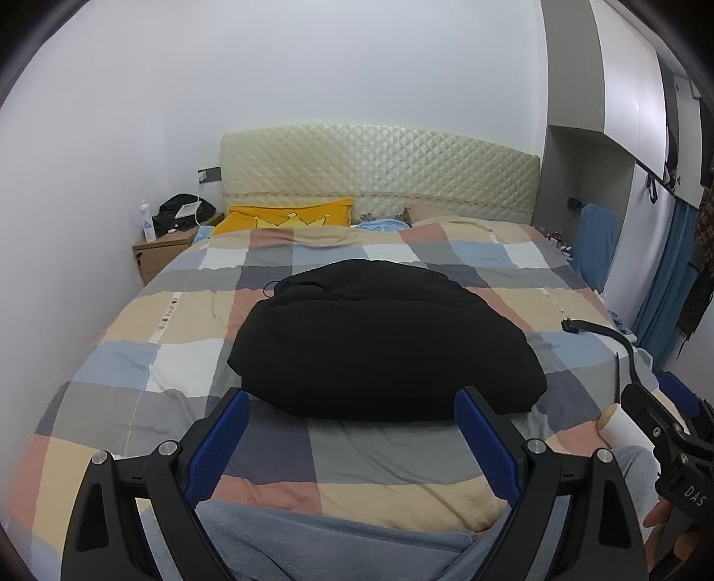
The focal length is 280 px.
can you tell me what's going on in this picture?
a folded black padded item lies on a bed with a checked cover in a white-walled room, with two gripper jaws with blue pads in the foreground.
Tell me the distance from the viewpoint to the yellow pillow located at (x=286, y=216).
roughly 115.3 centimeters
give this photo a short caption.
black bundle on a patchwork-style bed
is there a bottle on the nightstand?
yes, there's a bottle standing on the nightstand.
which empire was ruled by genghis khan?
genghis khan ruled the mongol empire.
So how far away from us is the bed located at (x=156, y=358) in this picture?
roughly 50.7 centimeters
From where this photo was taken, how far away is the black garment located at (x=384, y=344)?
roughly 39.0 centimeters
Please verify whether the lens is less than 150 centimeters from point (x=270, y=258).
yes
